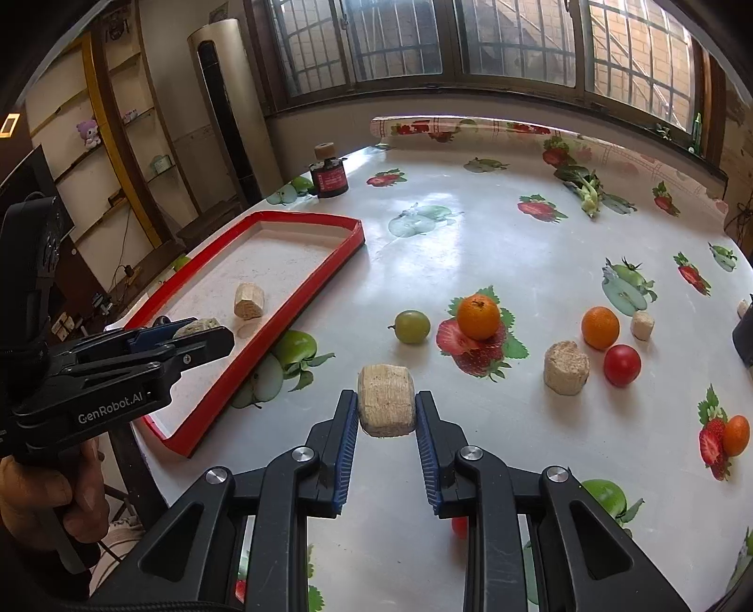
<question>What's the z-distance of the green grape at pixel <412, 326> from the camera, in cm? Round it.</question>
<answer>Approx. 22cm.</answer>
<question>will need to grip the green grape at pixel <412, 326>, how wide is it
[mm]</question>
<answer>Approx. 28mm.</answer>
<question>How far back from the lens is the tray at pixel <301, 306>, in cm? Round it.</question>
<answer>Approx. 26cm.</answer>
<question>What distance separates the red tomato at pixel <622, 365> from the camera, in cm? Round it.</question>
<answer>Approx. 16cm.</answer>
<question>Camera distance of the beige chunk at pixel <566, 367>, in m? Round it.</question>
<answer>Approx. 0.17m.</answer>
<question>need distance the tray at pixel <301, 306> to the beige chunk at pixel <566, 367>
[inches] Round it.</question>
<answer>Approx. 9in.</answer>
